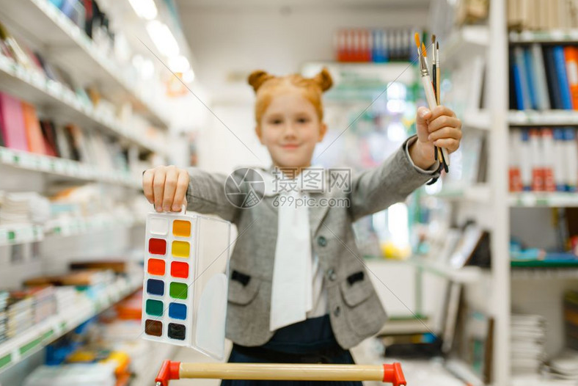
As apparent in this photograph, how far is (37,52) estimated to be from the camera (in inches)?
70.8

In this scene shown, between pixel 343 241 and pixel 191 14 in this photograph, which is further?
pixel 191 14

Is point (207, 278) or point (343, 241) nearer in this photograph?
point (207, 278)

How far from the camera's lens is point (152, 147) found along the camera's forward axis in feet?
9.93

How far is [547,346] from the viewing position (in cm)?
218

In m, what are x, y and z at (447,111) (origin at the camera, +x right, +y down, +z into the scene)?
(0.27, -0.14, 0.73)

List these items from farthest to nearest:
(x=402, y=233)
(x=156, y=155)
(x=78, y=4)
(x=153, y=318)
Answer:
1. (x=402, y=233)
2. (x=156, y=155)
3. (x=78, y=4)
4. (x=153, y=318)

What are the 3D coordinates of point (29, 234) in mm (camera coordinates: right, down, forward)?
(-804, 128, 1324)

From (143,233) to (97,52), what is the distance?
150 cm

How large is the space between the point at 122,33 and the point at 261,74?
76.3 inches

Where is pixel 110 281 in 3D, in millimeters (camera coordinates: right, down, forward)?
(-856, 423, 2049)

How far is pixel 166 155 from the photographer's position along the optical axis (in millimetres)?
3222

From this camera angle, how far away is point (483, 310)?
6.84 feet

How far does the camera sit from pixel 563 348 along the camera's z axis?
7.12 ft

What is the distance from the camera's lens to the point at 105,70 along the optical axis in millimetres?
2014

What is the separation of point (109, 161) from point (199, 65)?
130cm

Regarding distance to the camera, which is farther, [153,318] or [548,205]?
[548,205]

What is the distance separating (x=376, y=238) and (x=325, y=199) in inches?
114

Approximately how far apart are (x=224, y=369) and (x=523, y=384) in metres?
1.73

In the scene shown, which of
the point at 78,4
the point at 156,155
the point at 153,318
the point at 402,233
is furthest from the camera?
the point at 402,233

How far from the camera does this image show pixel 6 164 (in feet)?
5.59

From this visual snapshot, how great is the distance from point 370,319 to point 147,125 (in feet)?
8.50

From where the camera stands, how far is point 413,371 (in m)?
2.06
